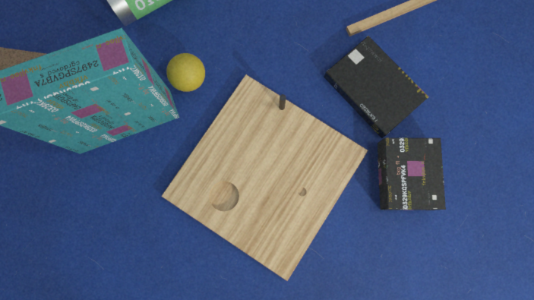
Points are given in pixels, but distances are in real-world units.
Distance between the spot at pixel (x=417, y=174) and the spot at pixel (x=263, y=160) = 154 millimetres
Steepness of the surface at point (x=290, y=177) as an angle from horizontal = 0 degrees
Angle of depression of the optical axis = 80 degrees
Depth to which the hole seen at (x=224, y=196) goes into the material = 7 millimetres
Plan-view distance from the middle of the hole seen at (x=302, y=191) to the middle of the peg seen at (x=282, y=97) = 92 millimetres
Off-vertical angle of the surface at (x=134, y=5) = 25 degrees
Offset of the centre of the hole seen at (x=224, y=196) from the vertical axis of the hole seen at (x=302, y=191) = 80 millimetres
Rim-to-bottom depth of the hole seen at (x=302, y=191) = 4 millimetres
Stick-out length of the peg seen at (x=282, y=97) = 35 millimetres
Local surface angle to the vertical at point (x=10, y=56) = 90 degrees
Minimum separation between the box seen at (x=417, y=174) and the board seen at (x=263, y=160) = 12 millimetres
